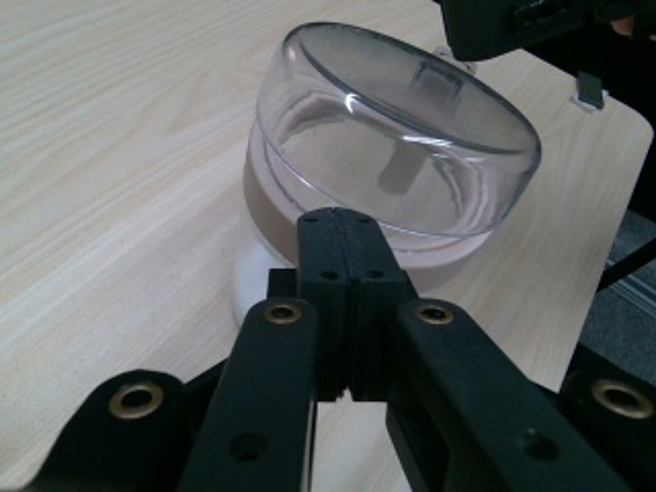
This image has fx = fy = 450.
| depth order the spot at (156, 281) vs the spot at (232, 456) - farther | The spot at (156, 281). |
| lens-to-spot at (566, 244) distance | 27.1 centimetres. |
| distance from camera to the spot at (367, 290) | 8.4 centimetres. |
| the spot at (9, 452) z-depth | 14.5 centimetres. |
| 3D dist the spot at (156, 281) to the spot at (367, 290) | 13.9 centimetres. |
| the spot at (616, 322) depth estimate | 110.5 centimetres. |
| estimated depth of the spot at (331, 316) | 8.5 centimetres. |
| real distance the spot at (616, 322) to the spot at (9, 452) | 125.6 centimetres. |
